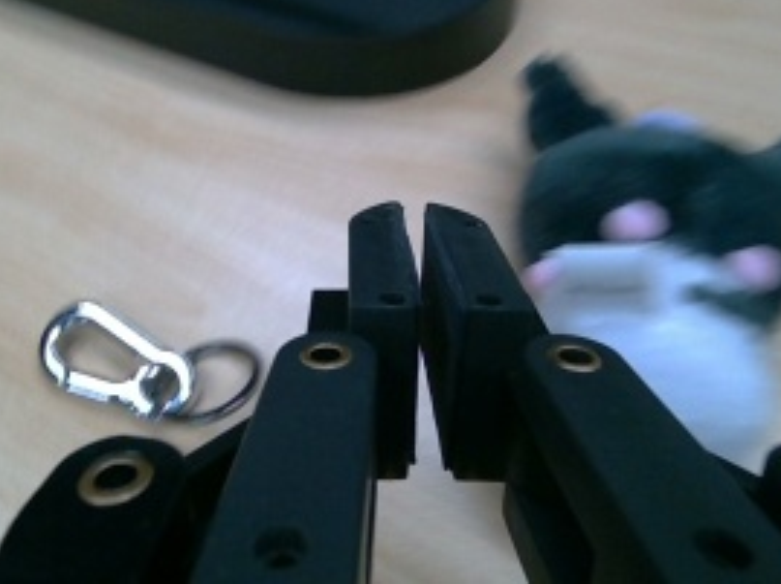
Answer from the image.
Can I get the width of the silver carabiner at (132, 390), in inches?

That'd be about 0.9 inches.

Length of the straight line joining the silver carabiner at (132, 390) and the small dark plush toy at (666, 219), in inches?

It's about 5.7 inches.

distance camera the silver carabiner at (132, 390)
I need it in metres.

About 0.170 metres from the camera.

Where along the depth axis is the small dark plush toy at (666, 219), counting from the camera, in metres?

It's 0.153 metres away.

